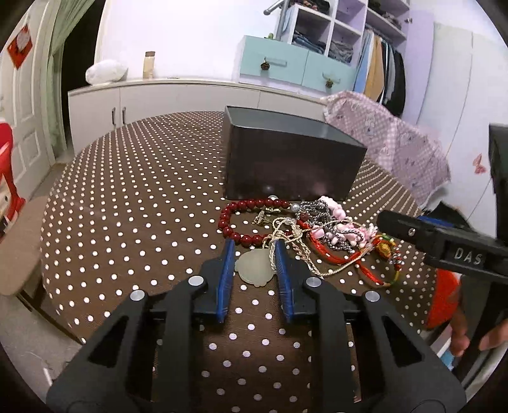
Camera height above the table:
10.4 cm
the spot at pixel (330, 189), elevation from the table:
1.5 cm
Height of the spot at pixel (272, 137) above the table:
6.0 cm
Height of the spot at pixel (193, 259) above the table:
0.0 cm
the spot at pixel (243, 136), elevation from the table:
5.9 cm
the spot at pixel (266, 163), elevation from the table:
3.7 cm
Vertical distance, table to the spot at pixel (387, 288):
0.0 cm
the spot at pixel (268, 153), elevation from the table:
4.6 cm
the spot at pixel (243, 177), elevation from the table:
2.2 cm
